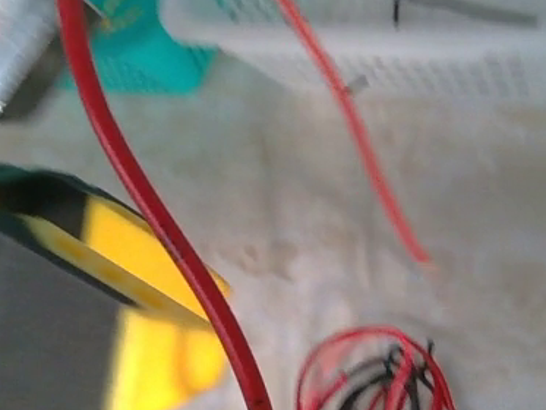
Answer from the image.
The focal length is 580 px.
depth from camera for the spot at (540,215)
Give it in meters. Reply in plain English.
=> Looks like 0.317 m.
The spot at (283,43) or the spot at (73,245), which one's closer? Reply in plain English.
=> That's the spot at (73,245).
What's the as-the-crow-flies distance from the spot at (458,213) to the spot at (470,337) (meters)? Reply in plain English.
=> I get 0.074 m.
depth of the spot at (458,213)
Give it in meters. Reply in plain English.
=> Close to 0.337 m.
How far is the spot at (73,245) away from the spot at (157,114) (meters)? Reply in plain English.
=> That's roughly 0.344 m.
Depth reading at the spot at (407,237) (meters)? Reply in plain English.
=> Looks like 0.343 m.
